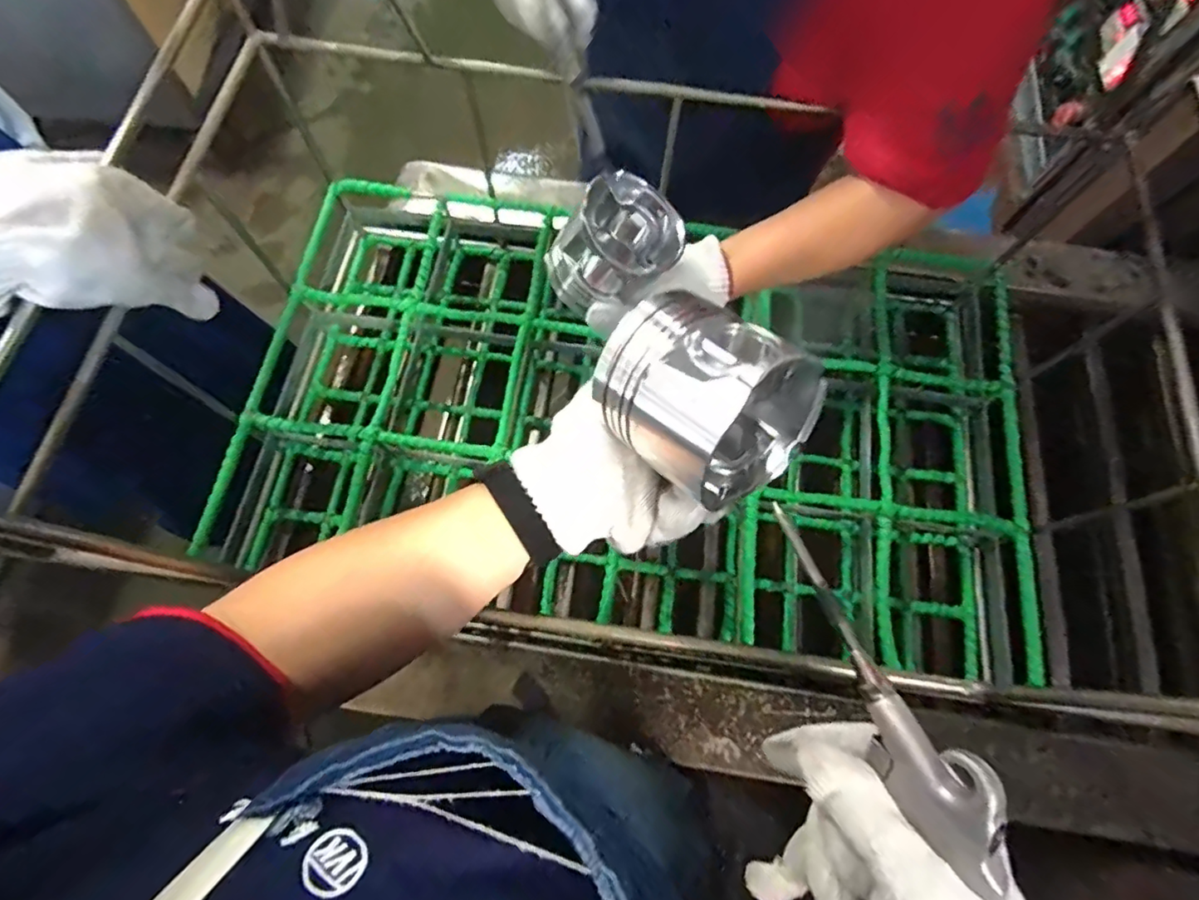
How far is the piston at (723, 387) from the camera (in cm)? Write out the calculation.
Edge pixels: (613, 334), (794, 455)
True span ≈ 12.3 cm
Span in the image = √((794 - 613)² + (455 - 334)²) = 218 px
Focal length ≈ 570 px
Depth = focal length × true span / span in the image = 570 × 12.3 / 218 = 32.2 cm
